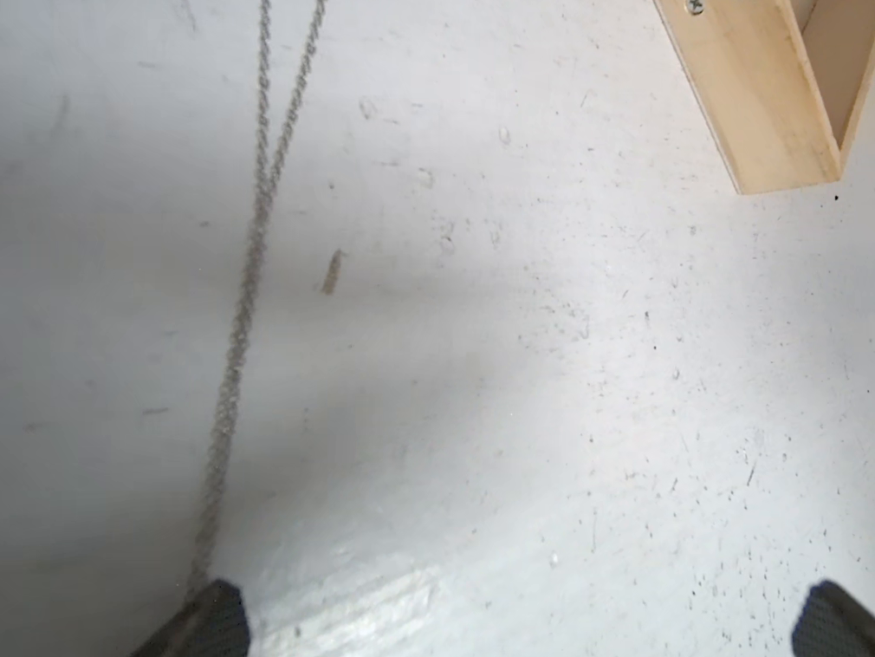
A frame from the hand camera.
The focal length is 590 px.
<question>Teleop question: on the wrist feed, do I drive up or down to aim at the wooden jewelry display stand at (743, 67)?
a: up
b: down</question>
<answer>a: up</answer>
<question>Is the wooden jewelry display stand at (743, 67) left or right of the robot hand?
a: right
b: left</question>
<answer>a: right</answer>
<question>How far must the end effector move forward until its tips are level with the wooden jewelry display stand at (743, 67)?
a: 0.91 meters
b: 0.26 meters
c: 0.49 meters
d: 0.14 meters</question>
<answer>d: 0.14 meters</answer>
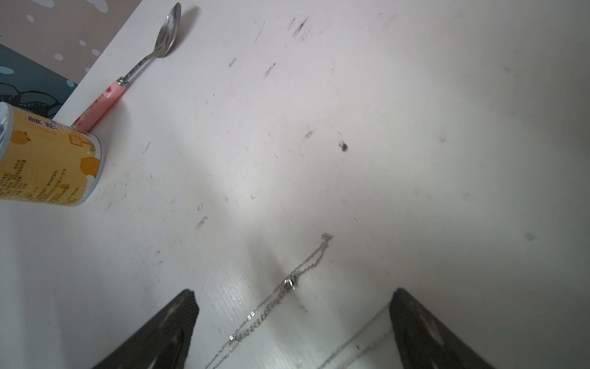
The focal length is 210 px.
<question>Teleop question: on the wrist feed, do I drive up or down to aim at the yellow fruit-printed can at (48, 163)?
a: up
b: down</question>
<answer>a: up</answer>
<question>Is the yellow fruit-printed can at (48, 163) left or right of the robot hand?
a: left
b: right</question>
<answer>a: left</answer>
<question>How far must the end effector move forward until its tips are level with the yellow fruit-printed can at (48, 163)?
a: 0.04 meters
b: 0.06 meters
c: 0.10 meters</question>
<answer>c: 0.10 meters</answer>
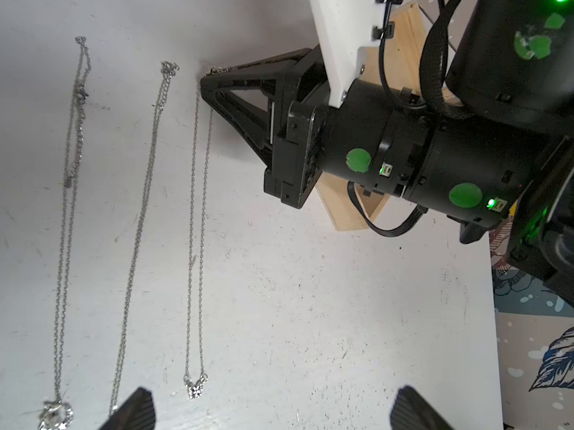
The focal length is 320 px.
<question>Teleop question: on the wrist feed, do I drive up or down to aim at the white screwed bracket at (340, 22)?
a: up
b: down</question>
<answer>a: up</answer>
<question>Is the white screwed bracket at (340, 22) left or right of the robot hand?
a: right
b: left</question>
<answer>a: right</answer>
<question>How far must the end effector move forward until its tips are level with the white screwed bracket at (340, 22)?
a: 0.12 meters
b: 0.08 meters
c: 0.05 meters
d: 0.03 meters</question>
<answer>a: 0.12 meters</answer>
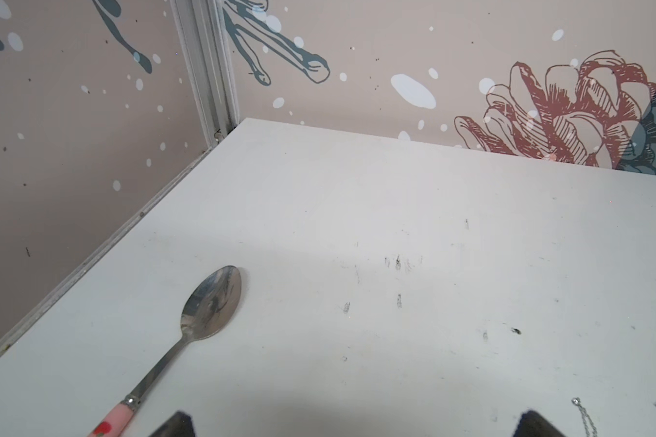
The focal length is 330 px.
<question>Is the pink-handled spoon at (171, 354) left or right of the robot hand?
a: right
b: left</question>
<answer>b: left</answer>
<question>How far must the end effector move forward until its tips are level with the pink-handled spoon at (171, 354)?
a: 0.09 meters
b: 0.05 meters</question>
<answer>a: 0.09 meters</answer>
